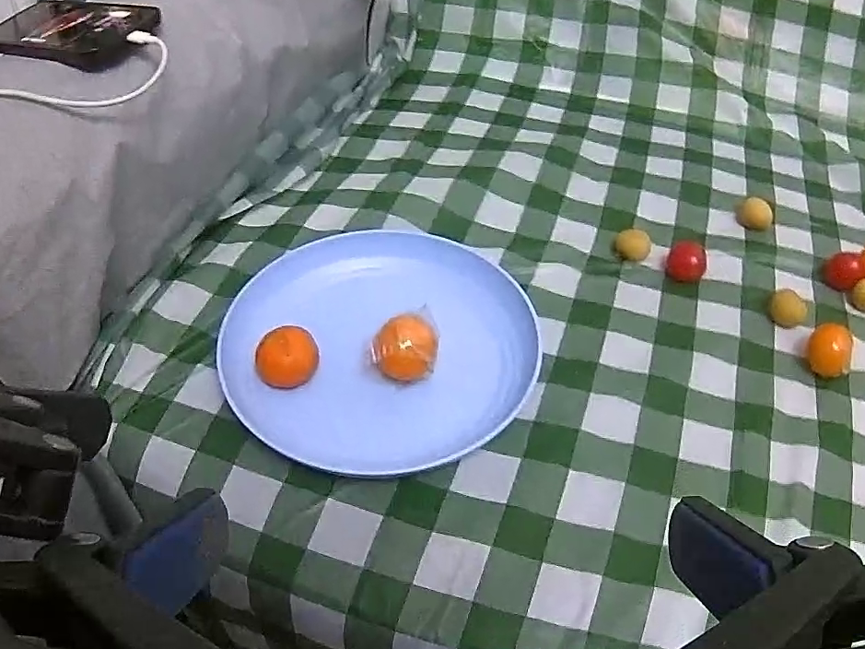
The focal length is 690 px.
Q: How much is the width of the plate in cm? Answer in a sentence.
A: It measures about 19.8 cm.
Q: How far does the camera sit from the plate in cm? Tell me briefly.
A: Estimated at 38.9 cm.
